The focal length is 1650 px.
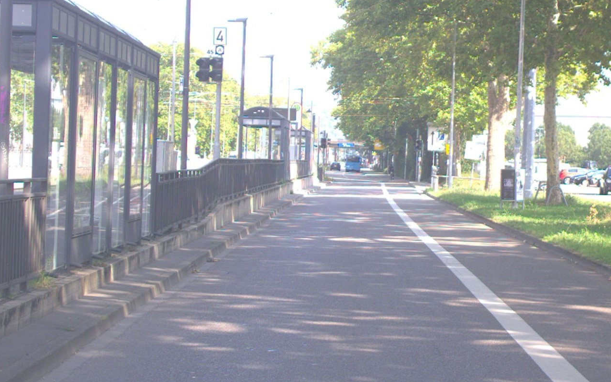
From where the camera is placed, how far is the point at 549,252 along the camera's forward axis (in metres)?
27.2

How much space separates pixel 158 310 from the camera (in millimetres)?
16177

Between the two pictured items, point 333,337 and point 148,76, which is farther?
point 148,76

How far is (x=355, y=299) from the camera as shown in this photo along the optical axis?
17.5 metres

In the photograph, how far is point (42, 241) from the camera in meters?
14.1

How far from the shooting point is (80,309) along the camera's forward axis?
48.4 feet

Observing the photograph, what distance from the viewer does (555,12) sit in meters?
49.6

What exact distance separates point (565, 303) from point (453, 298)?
1.29 meters

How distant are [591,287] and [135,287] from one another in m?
5.51

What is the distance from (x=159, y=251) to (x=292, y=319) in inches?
240

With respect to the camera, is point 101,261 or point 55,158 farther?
point 101,261

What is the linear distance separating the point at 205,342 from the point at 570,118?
41235mm

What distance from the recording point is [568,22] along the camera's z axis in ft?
175

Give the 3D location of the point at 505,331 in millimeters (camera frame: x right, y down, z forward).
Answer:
(1771, 1234, 14582)

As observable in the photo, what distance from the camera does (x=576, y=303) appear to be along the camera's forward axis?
1714 cm

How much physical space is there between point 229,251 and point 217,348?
1283 centimetres

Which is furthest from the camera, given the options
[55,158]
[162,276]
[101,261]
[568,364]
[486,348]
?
[162,276]

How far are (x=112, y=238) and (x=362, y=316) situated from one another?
382cm

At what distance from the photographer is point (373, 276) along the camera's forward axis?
68.8 ft

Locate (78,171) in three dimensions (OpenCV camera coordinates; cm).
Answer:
(-222, -19, 1621)

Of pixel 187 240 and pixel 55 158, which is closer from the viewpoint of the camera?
pixel 55 158

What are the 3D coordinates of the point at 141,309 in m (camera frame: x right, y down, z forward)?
(-1.57, 1.13, 15.86)

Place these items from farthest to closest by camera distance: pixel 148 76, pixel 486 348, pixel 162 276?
pixel 148 76 > pixel 162 276 > pixel 486 348
